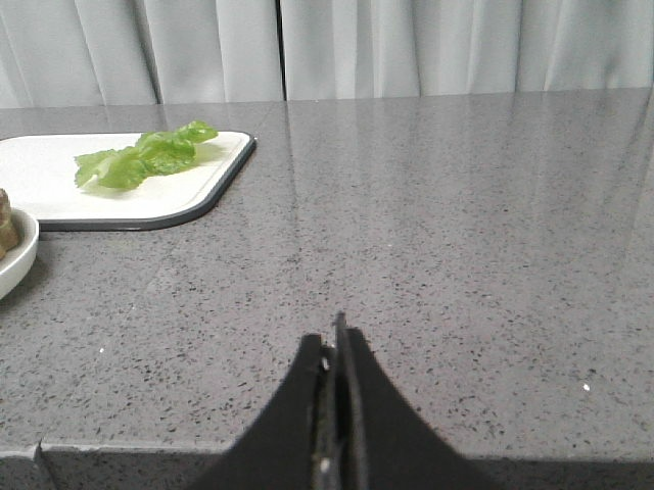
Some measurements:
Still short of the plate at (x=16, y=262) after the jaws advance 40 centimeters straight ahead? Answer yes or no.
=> No.
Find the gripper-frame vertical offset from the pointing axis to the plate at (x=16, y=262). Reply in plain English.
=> The TCP, moving up or down in the gripper's frame to center on the plate at (x=16, y=262), needs to go 4.9 centimeters down.
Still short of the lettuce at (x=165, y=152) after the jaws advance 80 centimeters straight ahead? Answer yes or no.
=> No.
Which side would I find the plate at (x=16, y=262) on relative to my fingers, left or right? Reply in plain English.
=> From the hand's current position, the plate at (x=16, y=262) is to the left.
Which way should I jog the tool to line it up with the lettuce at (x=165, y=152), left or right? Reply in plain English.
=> The side of the gripper that the lettuce at (x=165, y=152) is on is the left.
